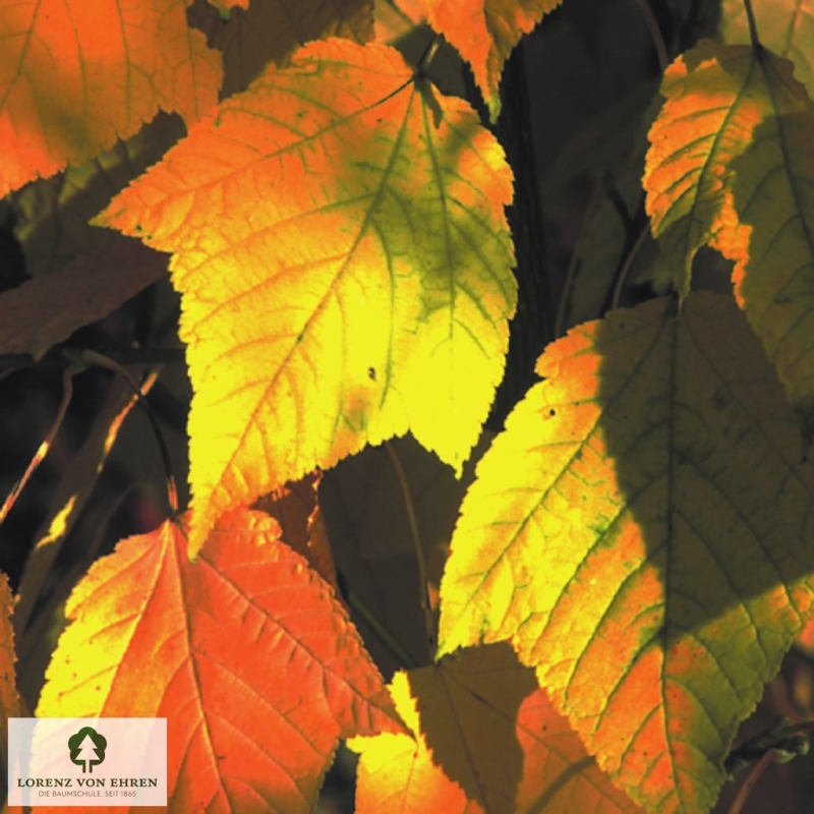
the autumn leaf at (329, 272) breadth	8.1 centimetres
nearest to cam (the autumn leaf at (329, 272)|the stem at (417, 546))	the autumn leaf
